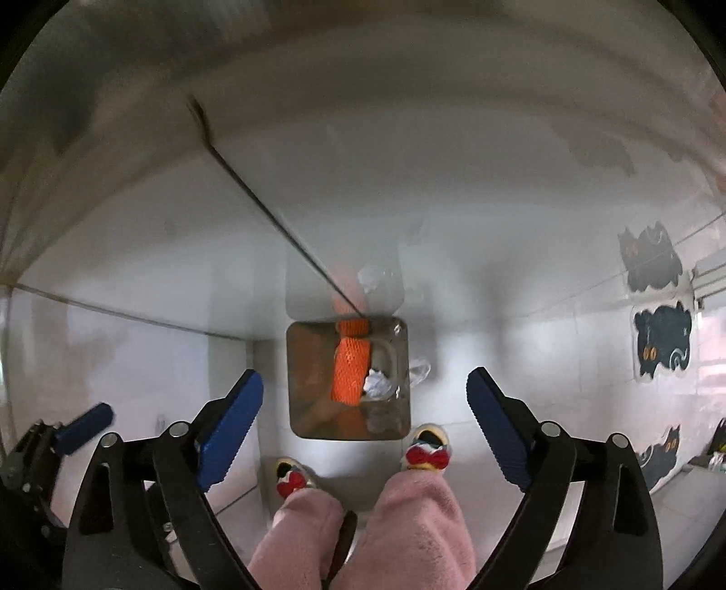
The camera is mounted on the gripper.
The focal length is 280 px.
Would you say the crumpled white paper near [377, 385] sits under 20 cm away from the camera? (Y/N)
=> N.
i need the depth for point [454, 479]
(Unit: cm) Roughly is fine. Leave out the unit.
=> 65
How far away does point [193, 182] sit from the point where this was shot (cm)? Roughly is fine. Leave out the unit.
=> 9
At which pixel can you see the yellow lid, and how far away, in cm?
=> Not in the image.
